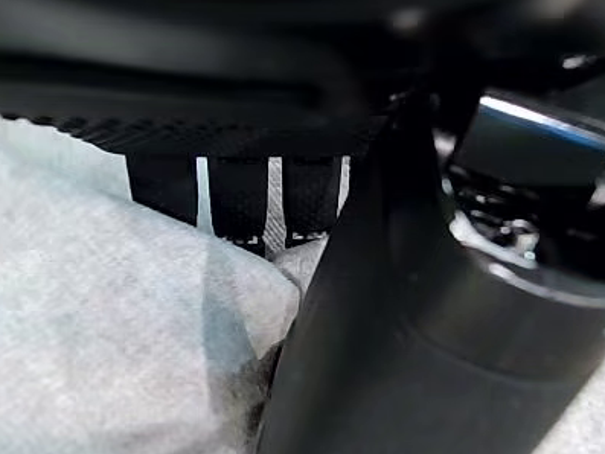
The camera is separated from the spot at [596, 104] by 5.6 cm.
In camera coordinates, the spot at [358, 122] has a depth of 6.9 cm.
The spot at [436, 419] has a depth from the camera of 6.7 cm.
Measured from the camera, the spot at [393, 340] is 6.4 cm away.
